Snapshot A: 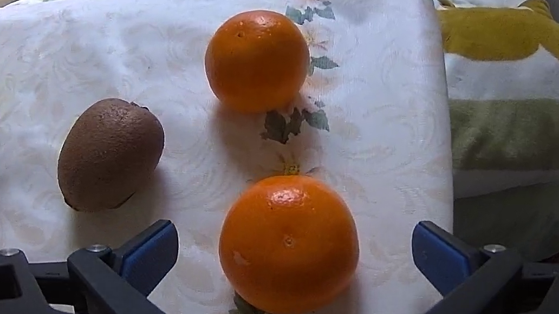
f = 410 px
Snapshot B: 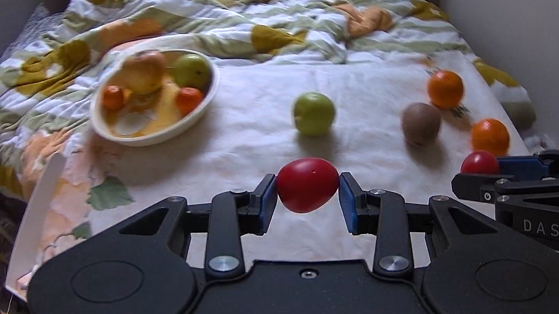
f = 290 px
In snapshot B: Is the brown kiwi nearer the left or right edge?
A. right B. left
A. right
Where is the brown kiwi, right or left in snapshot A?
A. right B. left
B. left
